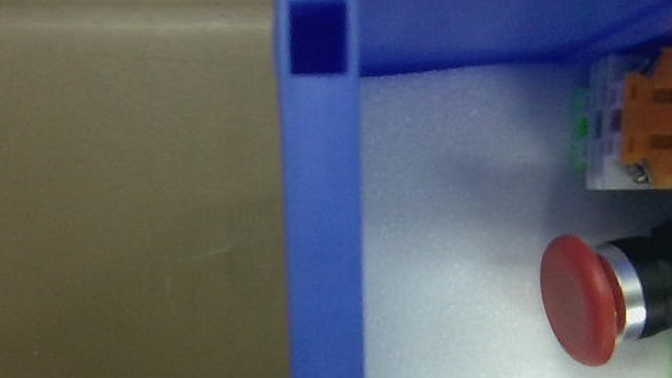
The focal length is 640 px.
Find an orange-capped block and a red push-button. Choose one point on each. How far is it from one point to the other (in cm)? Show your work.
Orange-capped block: pixel (654, 121), depth ≈ 23.6 cm
Red push-button: pixel (586, 299), depth ≈ 23.8 cm
Difference in the image plane ≈ 7.0 cm
Depth difference = 23.8 − 23.6 = 0.2 cm
Total distance = √(difference in the image plane² + depth difference²) = √(7.0² + 0.2²) = 7.0 cm
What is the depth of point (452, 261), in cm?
28.1
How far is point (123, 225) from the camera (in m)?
0.321
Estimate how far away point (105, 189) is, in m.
0.319
